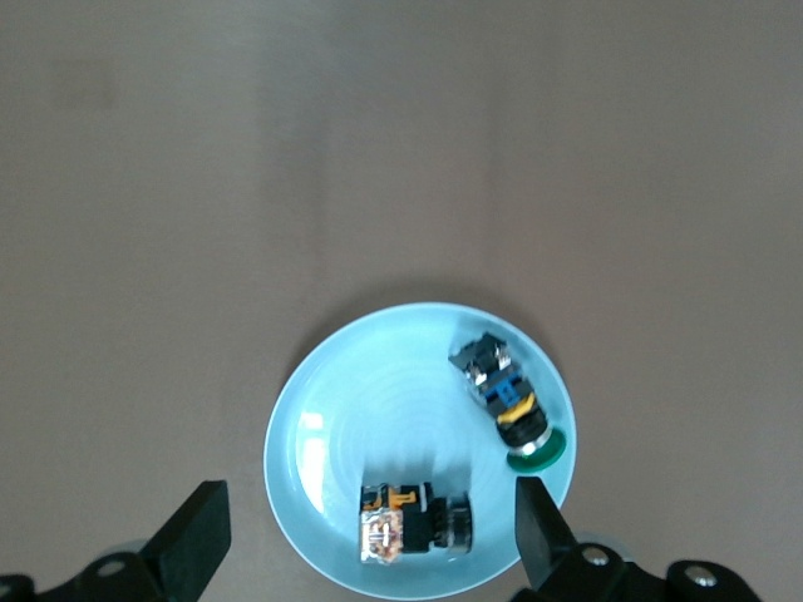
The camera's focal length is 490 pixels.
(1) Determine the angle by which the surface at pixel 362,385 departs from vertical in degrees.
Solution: Around 88°.
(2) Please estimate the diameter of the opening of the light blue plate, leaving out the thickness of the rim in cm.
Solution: Around 17.5 cm.
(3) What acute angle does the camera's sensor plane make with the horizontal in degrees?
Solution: Around 10°.
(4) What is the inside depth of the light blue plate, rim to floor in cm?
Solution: Around 1.9 cm.
